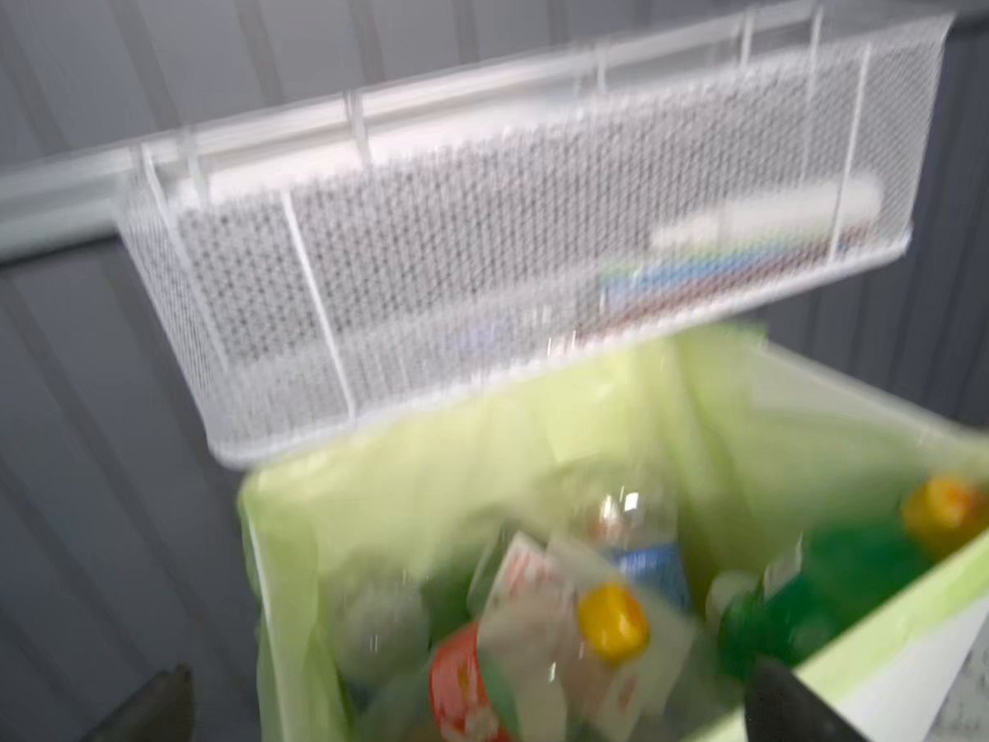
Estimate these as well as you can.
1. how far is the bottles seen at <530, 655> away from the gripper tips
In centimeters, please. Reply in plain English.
Close to 16.5 cm.
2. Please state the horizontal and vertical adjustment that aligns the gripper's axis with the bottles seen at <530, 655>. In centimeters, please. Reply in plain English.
It's 3.0 cm to the right and 12.4 cm down.
